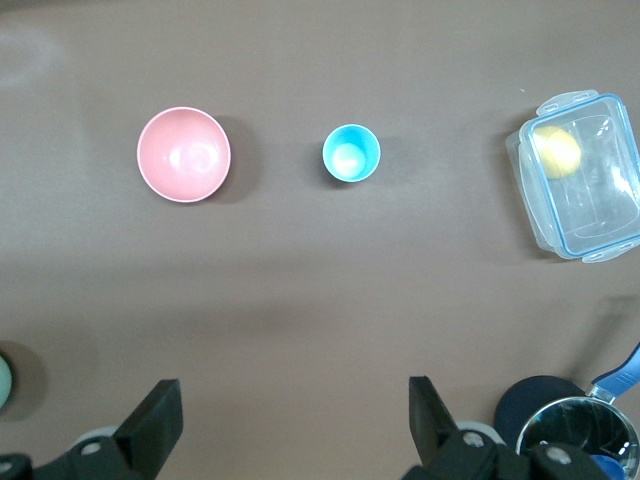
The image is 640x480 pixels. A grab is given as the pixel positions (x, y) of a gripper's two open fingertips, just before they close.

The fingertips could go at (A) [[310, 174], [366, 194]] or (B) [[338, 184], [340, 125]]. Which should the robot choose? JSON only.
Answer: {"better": "B", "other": "slips"}

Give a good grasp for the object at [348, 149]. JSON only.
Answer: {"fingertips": [[322, 139], [381, 146]]}

